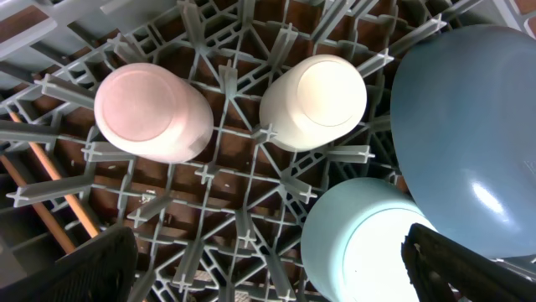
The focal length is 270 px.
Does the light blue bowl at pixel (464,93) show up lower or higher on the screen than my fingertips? higher
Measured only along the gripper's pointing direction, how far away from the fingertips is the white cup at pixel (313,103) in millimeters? 101
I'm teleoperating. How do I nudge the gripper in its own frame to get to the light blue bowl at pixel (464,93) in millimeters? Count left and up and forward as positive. -136, +29, +114
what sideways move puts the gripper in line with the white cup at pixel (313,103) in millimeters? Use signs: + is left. -31
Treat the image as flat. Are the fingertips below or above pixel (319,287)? above
